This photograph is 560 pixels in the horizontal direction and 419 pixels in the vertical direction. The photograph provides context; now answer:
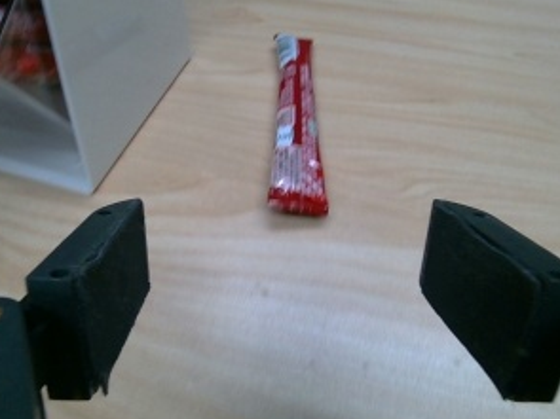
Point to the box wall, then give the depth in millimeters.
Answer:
[116, 71], 194 millimeters

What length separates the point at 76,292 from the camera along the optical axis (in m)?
0.064

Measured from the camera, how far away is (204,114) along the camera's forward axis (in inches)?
9.31

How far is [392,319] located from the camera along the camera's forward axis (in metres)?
0.162

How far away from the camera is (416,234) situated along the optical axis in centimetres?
18.7

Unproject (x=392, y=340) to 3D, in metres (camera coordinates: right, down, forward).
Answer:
(0.042, 0.049, 0.157)

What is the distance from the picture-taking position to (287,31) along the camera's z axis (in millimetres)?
294

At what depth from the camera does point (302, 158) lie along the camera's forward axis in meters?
0.201

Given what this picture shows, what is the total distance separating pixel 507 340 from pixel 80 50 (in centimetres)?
17.6

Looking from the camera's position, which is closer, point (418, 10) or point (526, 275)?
point (526, 275)

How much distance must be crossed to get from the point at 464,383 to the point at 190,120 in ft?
0.597

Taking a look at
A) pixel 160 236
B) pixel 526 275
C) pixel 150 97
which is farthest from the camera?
pixel 150 97

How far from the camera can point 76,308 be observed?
6.5 cm

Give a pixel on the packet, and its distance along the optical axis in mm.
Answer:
[300, 127], 216 mm

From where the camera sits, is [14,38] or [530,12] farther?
[530,12]

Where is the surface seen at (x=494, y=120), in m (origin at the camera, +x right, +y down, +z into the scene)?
(0.118, -0.049, 0.236)

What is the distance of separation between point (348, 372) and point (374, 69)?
192mm

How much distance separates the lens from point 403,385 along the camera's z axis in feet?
0.482

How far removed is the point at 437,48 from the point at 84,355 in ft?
0.944
